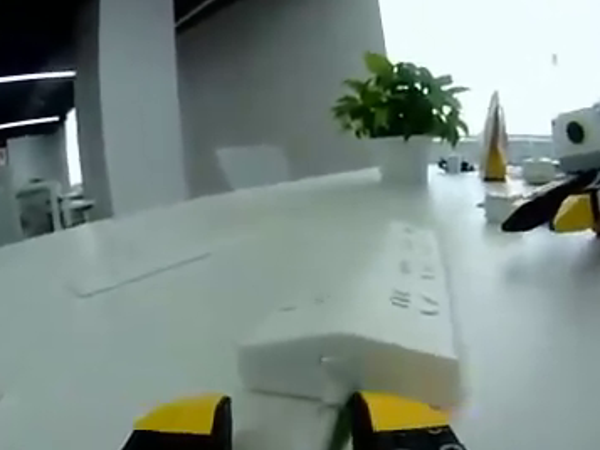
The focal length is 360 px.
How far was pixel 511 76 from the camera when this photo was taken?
1.898m

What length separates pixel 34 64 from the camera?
3260 mm

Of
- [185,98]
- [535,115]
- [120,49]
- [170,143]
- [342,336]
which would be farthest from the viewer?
[185,98]

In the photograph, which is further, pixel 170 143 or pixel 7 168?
pixel 170 143

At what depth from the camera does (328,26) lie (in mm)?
2507

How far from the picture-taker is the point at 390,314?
0.143m

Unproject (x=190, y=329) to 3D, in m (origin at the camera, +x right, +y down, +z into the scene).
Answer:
(-0.069, 0.067, 0.212)

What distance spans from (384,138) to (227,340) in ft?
2.550

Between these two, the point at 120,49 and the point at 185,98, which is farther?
the point at 185,98

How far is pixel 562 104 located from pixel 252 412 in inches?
97.77

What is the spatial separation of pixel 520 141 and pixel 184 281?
88.42 inches

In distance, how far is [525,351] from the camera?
146 millimetres

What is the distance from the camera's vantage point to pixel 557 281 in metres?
0.217

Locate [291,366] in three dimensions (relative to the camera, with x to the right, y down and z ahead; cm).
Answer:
(-0.3, 5.6, 13.4)

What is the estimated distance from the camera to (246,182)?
1.433m

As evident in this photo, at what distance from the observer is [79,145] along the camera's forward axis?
101.93 inches

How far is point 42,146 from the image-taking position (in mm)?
4165

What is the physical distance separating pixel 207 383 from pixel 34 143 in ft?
18.939

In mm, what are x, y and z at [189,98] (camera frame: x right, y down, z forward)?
(-1220, -1419, 3666)

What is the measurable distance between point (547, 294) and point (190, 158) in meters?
3.964

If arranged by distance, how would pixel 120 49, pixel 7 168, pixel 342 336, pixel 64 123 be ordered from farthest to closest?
pixel 64 123 > pixel 120 49 > pixel 7 168 > pixel 342 336

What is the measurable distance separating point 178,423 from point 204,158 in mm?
3824
